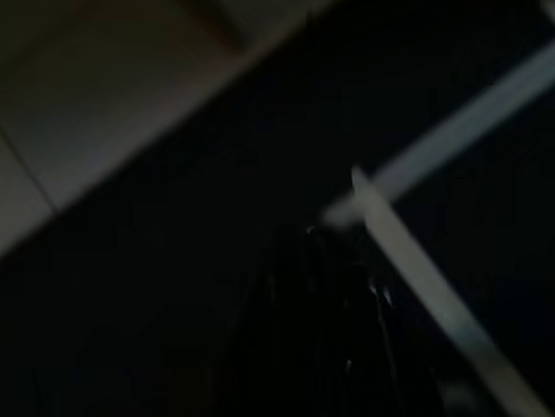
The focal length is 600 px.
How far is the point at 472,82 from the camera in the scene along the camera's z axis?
56.0 cm

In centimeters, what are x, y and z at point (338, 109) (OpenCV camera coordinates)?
(5.8, -9.5, 56.7)

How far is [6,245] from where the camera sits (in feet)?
1.905

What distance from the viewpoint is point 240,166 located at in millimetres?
570

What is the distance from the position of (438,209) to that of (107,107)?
1.090 ft

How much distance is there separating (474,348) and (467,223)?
0.368 ft

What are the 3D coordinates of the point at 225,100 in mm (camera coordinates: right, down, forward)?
(-51, -105, 572)

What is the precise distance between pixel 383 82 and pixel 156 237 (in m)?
0.263

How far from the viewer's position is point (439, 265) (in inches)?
22.05

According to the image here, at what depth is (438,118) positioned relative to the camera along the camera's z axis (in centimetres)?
56.2

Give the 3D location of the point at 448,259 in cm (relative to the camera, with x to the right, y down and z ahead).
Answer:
(15.7, 4.6, 55.9)

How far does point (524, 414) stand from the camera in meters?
0.551

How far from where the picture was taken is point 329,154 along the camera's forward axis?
56.7 centimetres

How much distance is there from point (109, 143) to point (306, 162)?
0.634 feet

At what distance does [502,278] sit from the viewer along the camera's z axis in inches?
21.88

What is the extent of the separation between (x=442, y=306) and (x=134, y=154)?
12.71 inches

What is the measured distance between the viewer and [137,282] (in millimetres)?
572

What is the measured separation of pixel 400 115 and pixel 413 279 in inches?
6.05
